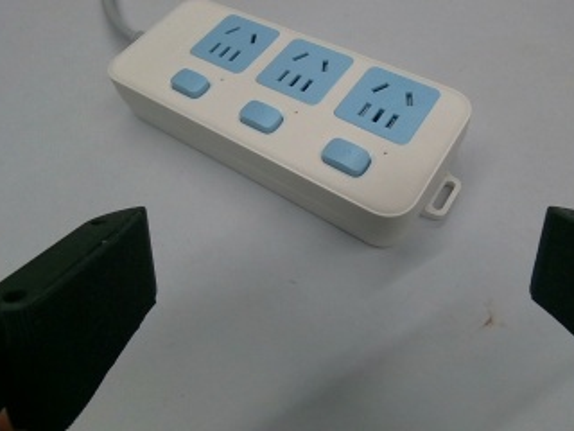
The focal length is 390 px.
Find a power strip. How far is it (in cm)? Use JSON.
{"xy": [338, 130], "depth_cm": 15.8}
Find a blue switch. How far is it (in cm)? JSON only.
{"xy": [259, 115], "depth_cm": 16.3}
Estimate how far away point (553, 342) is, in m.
0.141
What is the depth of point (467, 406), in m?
0.134
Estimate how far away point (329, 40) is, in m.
0.230
